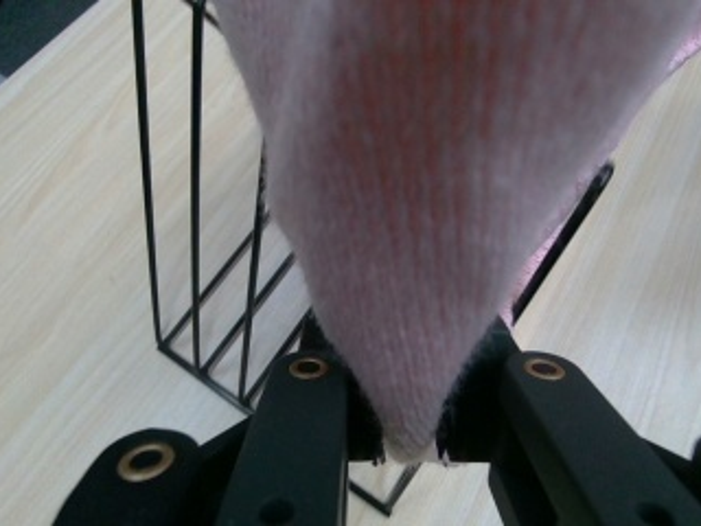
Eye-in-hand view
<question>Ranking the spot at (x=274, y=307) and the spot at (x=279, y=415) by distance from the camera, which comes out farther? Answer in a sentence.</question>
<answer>The more distant is the spot at (x=274, y=307).</answer>
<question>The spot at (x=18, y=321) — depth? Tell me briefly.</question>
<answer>Close to 30.5 centimetres.</answer>
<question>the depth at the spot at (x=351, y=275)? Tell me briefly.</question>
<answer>6.8 centimetres from the camera.</answer>
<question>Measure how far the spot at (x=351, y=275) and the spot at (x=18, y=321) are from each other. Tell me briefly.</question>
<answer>~32.0 centimetres</answer>
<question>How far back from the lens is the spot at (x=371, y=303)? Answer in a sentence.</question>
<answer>The depth is 6.9 centimetres.</answer>
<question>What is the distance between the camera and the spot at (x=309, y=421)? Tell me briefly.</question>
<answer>Roughly 6.5 centimetres from the viewpoint.</answer>
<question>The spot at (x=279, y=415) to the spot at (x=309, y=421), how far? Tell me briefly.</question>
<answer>Around 0.5 centimetres, point to point.</answer>
